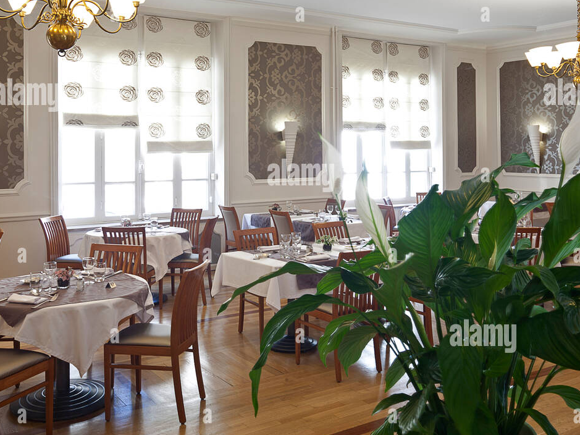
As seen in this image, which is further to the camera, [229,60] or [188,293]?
[229,60]

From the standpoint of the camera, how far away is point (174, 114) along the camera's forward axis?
26.8 feet

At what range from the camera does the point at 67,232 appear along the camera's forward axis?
22.4 ft

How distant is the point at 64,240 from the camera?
667cm

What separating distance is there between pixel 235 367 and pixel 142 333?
3.37 ft

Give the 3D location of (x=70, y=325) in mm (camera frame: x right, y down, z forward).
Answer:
(-1240, 612, 3494)

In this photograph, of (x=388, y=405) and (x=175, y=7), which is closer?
(x=388, y=405)

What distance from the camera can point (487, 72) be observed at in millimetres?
10901

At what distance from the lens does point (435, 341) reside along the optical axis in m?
4.92

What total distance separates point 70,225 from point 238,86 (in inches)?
114

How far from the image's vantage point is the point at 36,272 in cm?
731

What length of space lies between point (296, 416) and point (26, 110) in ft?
17.0

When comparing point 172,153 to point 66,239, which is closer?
point 66,239

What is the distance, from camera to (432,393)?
3.03 ft

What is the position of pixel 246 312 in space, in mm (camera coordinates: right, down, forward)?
(-440, 973, 6269)

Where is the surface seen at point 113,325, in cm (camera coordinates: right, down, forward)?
(-102, 63, 359)

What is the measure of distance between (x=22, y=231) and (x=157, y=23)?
10.2 ft

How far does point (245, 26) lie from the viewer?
8465mm

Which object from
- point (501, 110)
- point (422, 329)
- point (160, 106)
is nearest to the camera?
point (422, 329)

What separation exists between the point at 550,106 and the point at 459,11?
109 inches

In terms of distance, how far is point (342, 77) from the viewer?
30.8ft

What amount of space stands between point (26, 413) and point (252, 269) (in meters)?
1.93

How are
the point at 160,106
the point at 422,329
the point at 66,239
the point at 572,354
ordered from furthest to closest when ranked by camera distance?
the point at 160,106
the point at 66,239
the point at 422,329
the point at 572,354
